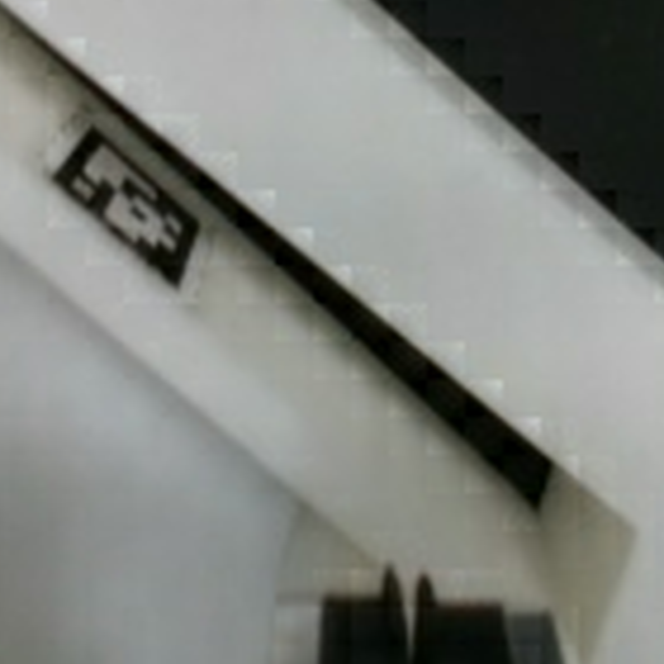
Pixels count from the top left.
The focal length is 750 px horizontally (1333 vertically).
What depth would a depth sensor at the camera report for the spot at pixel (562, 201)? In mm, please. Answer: 103 mm
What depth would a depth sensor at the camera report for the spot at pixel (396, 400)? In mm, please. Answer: 83 mm
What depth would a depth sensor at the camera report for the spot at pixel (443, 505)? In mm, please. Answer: 81 mm
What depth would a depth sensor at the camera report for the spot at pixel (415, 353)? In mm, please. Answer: 90 mm
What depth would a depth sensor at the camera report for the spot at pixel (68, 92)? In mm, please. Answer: 109 mm
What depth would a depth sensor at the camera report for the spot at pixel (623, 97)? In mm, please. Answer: 129 mm
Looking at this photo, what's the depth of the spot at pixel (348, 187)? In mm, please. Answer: 102 mm
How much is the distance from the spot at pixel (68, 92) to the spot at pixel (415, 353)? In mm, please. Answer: 56 mm
